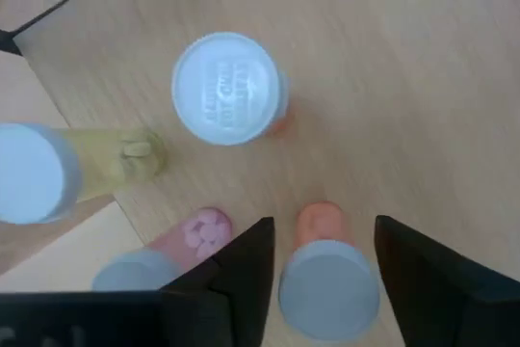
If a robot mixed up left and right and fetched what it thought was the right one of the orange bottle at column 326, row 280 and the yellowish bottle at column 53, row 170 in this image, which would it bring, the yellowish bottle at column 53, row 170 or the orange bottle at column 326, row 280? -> The yellowish bottle
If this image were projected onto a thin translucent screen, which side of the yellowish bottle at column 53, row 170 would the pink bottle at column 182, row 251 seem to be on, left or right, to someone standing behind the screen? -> Left
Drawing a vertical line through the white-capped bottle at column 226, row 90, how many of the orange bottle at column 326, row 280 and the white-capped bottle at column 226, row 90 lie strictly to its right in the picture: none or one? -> One
